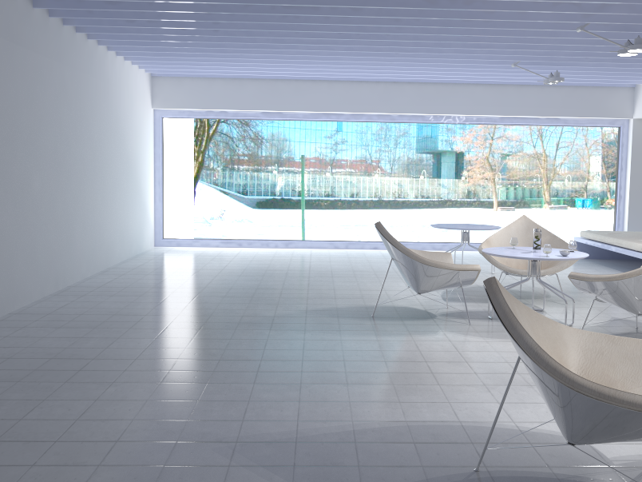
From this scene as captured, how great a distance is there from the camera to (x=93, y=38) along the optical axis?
7335mm

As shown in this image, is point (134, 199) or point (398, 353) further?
point (134, 199)

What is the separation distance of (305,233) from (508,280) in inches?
200

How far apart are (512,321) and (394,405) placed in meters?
1.20

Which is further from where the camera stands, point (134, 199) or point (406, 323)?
point (134, 199)

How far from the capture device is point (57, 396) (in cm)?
359

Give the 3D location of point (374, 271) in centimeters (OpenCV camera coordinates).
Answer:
(62, 35, 822)

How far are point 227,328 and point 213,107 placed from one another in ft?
18.7

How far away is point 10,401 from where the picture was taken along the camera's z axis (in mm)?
3499

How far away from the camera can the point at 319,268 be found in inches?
329

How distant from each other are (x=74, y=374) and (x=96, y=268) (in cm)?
397

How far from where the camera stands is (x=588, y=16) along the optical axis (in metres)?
5.97

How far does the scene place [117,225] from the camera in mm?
8565

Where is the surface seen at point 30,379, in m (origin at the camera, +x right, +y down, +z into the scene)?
(-1.56, 0.74, 3.87)

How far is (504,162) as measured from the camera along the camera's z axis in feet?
39.6

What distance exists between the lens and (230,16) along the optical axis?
630 cm

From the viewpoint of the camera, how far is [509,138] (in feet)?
39.4

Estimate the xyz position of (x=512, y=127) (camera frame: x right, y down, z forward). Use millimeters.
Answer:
(3274, -1941, 12005)

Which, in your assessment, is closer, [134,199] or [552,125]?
[134,199]

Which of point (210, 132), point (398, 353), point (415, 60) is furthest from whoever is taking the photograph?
point (210, 132)

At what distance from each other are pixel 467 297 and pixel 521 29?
249 centimetres

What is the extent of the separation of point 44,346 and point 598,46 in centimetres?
609

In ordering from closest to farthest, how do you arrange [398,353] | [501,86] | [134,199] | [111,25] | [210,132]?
[398,353], [111,25], [134,199], [501,86], [210,132]
